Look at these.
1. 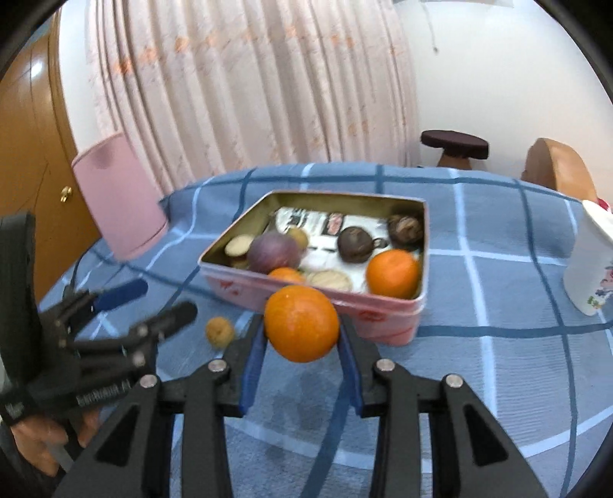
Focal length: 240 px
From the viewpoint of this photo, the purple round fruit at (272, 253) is 20.9 cm away.
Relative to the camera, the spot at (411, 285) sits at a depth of 16.5 cm.
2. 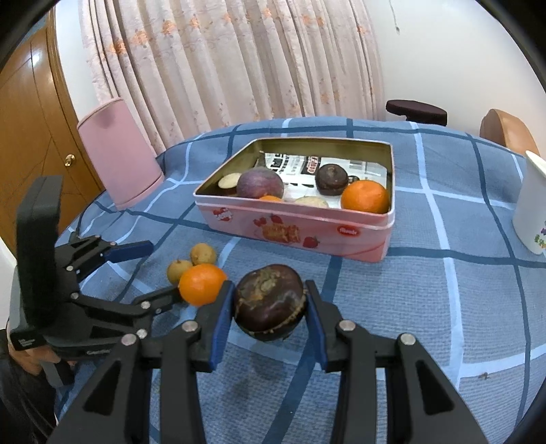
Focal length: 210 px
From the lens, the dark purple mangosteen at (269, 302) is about 9.5 cm away.
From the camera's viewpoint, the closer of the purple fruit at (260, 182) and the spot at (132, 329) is the spot at (132, 329).
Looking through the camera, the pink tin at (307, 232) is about 17.1 cm away.
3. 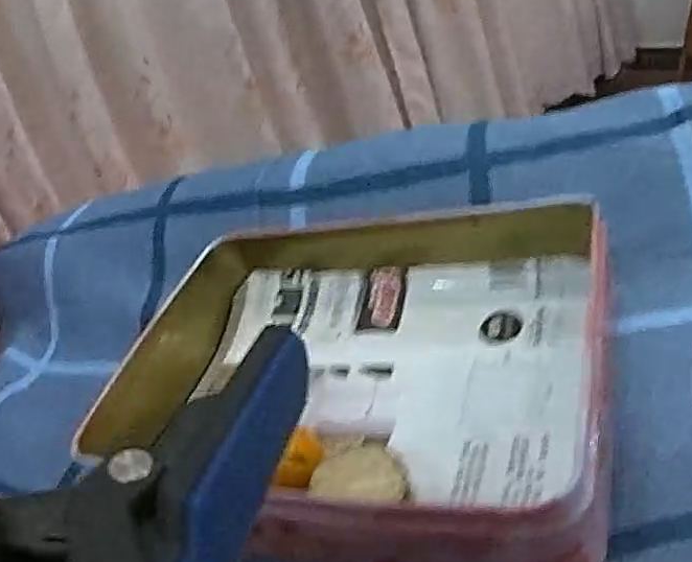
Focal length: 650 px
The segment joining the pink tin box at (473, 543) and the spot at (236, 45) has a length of 121.1 cm.
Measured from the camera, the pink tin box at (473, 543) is 17.1 cm away.
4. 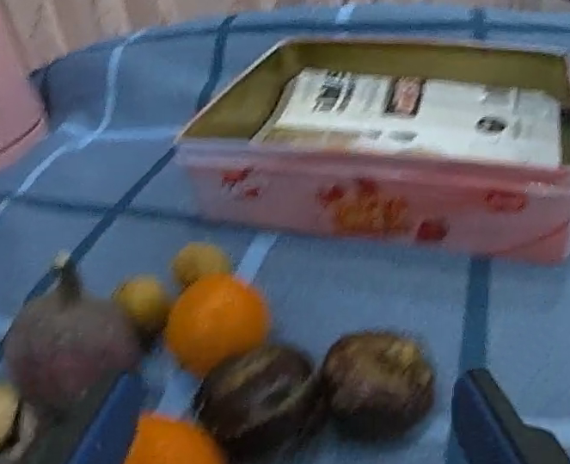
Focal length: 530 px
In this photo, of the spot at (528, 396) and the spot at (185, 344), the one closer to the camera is the spot at (528, 396).
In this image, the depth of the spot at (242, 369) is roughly 16.5 cm.
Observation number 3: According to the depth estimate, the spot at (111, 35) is 108.0 cm from the camera.
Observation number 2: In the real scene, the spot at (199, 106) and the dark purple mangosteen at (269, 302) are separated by 112.2 cm, point to point.
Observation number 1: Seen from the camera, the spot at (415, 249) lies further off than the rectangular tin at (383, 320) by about 8.1 cm.
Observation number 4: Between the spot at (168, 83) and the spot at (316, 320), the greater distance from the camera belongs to the spot at (168, 83).
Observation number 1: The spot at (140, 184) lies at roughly 34.2 cm from the camera.
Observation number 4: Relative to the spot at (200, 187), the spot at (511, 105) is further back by 4.7 cm.
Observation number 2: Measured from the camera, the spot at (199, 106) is 90.3 cm away.
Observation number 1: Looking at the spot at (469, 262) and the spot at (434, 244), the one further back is the spot at (434, 244).
